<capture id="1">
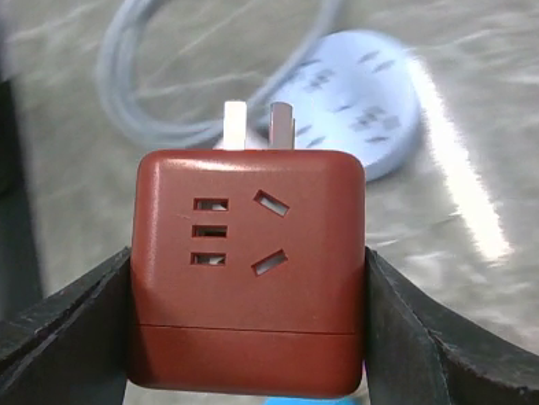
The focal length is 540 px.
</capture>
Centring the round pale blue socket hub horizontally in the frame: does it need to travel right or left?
left
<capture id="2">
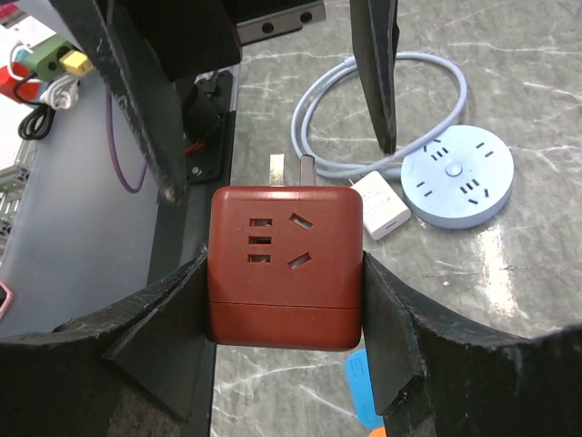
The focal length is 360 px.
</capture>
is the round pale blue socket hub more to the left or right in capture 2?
right
